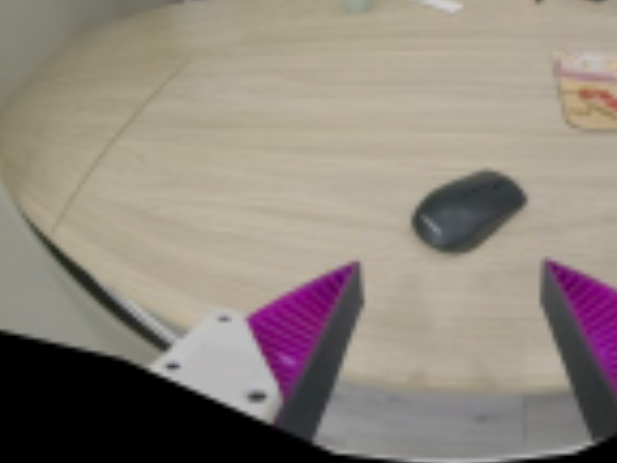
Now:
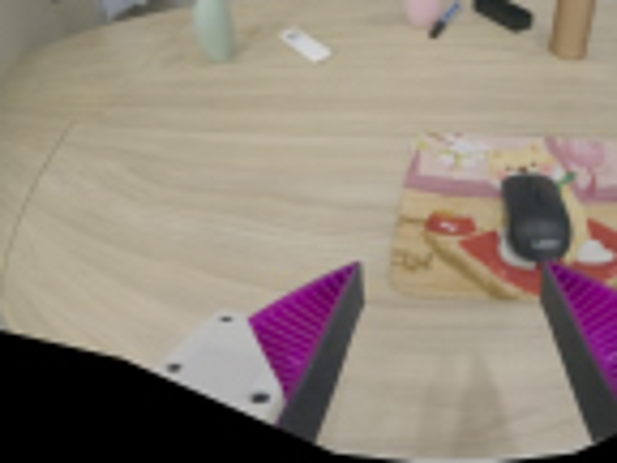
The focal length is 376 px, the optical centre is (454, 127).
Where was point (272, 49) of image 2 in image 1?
[404, 5]
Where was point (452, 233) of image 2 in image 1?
[597, 98]
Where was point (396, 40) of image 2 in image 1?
[509, 2]
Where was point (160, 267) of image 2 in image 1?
[355, 133]
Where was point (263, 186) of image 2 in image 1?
[444, 77]
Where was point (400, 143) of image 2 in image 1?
[542, 55]
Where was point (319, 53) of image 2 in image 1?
[452, 7]
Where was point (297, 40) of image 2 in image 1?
out of view
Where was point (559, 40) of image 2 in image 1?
out of view
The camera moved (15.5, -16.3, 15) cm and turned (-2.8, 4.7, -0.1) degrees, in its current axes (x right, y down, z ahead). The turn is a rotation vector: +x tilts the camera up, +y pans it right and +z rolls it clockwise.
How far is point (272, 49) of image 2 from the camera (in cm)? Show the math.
Same point in image 1: (404, 5)
Lens distortion: too large to triangulate
Depth: about 60.5 cm
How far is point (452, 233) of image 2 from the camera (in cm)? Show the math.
Same point in image 1: (597, 98)
Lens distortion: too large to triangulate
Depth: about 34.4 cm
